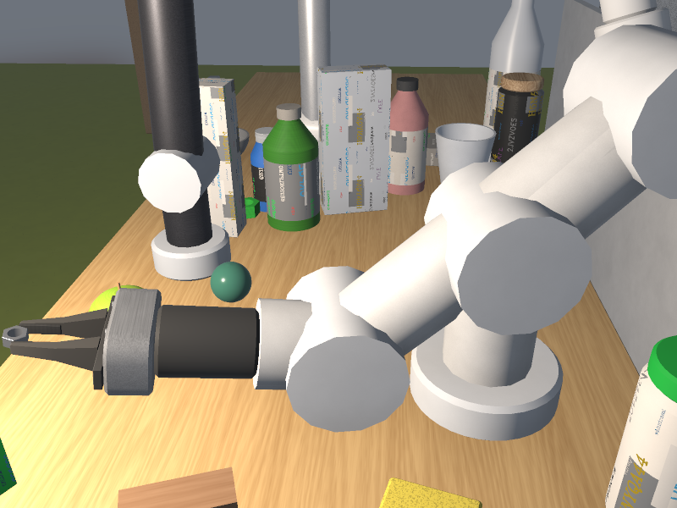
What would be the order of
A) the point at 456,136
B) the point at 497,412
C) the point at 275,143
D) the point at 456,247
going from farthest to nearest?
the point at 456,136 → the point at 275,143 → the point at 497,412 → the point at 456,247

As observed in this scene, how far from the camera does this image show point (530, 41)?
35.52 inches

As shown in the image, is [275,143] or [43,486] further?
[275,143]

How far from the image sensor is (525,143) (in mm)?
905

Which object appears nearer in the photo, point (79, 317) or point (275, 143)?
point (79, 317)

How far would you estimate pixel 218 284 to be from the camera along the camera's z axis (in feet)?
2.091

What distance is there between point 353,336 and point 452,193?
13.1cm

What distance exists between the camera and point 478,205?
0.436 meters

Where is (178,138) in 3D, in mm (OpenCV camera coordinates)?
(-162, -117, 637)

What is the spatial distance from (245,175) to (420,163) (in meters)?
0.276

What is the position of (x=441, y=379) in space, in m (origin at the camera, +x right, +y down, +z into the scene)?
(0.081, 0.100, 0.496)

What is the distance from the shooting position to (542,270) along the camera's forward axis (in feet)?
1.385

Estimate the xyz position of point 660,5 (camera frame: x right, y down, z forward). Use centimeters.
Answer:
(113.7, -87.7, 221.3)

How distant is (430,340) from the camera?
0.542 m

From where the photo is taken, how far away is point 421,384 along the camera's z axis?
502 millimetres

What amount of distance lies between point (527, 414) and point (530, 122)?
53.5 cm

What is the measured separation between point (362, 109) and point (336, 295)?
36.3 cm

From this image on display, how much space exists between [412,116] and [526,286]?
47.7 centimetres

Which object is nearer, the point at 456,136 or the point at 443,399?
the point at 443,399

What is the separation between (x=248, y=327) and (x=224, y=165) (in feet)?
1.055

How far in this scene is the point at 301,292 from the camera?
523 millimetres

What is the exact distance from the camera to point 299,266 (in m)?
0.728

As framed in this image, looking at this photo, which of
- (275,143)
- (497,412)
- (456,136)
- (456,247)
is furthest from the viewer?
(456,136)
